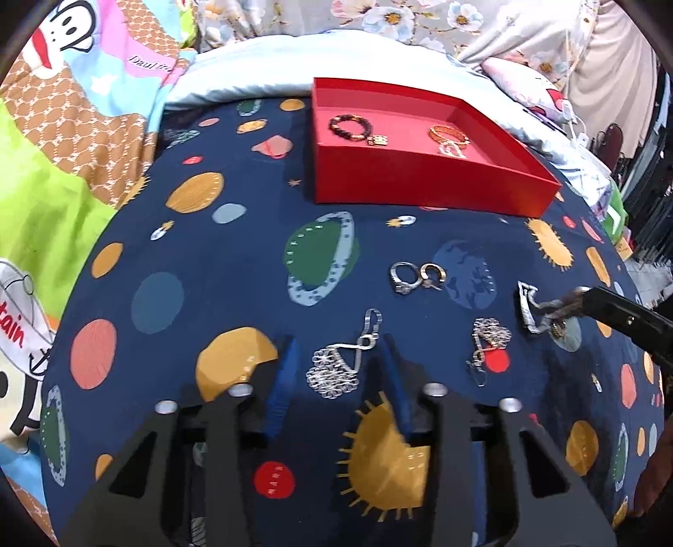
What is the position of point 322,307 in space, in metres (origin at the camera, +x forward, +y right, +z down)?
(0.141, -0.007, 0.019)

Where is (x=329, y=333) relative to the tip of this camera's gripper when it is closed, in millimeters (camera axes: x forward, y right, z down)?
(2, -3, -4)

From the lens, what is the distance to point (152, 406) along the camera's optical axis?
0.10 metres

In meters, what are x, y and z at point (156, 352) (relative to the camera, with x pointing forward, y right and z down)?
(0.113, -0.099, 0.044)

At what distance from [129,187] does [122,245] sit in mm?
132

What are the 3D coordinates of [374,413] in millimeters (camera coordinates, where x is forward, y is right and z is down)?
(110, 18, 67)

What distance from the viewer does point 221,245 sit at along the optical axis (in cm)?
15.9

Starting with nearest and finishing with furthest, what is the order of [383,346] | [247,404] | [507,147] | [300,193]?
[247,404] < [383,346] < [300,193] < [507,147]

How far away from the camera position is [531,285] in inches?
6.44

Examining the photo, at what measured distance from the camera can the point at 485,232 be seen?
7.41 inches

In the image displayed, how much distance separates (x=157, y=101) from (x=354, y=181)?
1.260 feet

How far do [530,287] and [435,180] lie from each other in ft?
0.36

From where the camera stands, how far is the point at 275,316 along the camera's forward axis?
0.443 ft

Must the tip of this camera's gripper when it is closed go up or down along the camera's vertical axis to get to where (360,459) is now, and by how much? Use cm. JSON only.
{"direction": "down", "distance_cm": 5.0}

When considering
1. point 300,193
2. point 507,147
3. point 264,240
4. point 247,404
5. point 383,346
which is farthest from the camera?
point 507,147

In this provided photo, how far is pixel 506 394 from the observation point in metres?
0.12

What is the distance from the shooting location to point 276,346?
125 millimetres

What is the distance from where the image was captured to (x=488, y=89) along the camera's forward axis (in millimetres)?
653

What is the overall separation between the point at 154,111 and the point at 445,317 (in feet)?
1.51

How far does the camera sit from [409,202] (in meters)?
0.19

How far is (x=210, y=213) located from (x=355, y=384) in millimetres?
156

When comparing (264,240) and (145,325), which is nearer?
(145,325)

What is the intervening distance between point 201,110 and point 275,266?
0.36 meters

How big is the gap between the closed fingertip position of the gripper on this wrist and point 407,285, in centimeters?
5.5

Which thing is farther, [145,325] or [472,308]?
[472,308]

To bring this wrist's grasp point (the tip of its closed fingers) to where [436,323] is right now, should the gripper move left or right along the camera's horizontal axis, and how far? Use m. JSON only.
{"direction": "right", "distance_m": 0.059}
